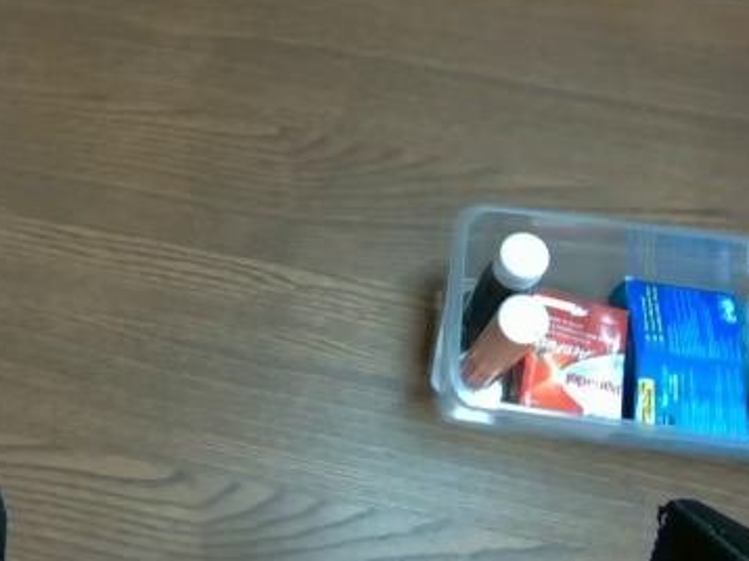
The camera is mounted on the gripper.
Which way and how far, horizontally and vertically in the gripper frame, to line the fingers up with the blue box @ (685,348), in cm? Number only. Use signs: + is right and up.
+24.8, -17.3
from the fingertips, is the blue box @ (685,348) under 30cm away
No.
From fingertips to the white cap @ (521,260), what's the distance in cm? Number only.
33.0
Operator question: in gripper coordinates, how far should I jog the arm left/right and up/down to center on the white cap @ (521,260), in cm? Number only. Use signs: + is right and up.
+11.4, -9.1
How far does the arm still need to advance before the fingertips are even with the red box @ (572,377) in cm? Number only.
31.6
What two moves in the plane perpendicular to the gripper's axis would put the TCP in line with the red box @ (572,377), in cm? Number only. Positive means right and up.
+16.6, -18.7
